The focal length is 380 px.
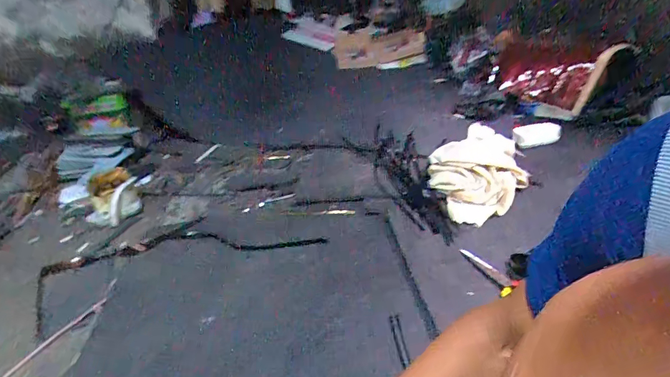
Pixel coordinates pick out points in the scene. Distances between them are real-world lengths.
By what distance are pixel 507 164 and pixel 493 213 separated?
179 millimetres

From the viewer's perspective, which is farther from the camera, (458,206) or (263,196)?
(263,196)

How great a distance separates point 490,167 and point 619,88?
0.47 meters

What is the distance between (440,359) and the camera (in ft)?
1.38

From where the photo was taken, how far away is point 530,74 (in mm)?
1297

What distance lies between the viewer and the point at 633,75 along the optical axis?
1.12 metres

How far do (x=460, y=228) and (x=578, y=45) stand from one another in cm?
82.3

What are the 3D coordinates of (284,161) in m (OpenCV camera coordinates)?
(-0.142, -0.074, 1.073)

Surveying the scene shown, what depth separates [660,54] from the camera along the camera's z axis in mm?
1076

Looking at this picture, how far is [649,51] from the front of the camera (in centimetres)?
108.5

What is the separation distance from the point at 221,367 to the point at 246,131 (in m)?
0.55

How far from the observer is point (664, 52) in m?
1.07

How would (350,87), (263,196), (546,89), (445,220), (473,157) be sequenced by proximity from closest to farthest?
(350,87) < (445,220) < (473,157) < (263,196) < (546,89)

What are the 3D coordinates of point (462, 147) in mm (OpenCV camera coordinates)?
(347, -111, 1047)

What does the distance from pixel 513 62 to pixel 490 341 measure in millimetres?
1208

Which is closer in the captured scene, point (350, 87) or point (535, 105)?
point (350, 87)

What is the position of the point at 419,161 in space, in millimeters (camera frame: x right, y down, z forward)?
(250, -80, 1138)

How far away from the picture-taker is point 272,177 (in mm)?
1113

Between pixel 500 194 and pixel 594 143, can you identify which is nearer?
pixel 500 194

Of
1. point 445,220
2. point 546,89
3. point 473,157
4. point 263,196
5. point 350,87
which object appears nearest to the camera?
point 350,87

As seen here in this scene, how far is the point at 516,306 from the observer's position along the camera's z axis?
1.325 ft

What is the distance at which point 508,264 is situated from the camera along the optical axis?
0.81 m

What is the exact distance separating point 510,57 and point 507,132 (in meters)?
0.29
